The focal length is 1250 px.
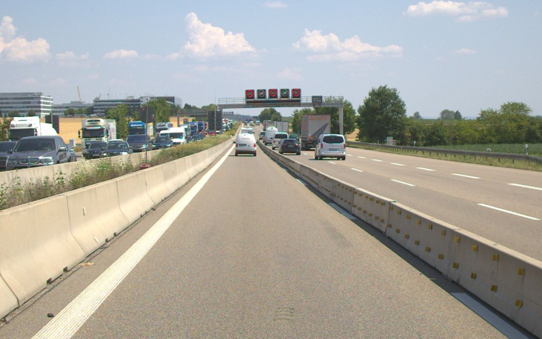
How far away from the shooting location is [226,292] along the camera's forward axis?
12445 millimetres

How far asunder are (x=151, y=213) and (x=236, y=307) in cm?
1269

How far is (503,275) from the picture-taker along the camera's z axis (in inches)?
453

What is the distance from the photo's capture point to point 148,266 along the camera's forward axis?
14.8 meters

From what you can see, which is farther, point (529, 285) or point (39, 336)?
point (529, 285)

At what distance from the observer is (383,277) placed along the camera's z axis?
46.0 ft

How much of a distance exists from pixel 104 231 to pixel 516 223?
9160 millimetres

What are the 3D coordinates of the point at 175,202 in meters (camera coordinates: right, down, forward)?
(-2.23, 0.78, 29.25)

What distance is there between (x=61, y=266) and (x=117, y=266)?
154 cm

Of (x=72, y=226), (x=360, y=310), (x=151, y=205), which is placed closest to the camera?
(x=360, y=310)

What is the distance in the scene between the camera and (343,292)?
1256 cm

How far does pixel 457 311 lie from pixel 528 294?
1030 mm

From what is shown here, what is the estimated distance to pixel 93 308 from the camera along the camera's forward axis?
11.2 meters

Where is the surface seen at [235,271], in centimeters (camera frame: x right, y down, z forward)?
(-40, 117, 1450)

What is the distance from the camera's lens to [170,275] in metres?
14.1

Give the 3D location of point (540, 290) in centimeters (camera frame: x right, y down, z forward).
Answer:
(215, 96, 1000)

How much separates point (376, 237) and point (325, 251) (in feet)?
8.93

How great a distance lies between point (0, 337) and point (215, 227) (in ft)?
39.4

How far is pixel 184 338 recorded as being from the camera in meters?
9.63

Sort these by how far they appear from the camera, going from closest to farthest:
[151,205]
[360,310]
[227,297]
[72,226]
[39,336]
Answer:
[39,336] < [360,310] < [227,297] < [72,226] < [151,205]

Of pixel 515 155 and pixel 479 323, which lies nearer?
pixel 479 323

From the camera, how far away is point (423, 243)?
53.5 feet

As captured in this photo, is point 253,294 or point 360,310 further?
point 253,294
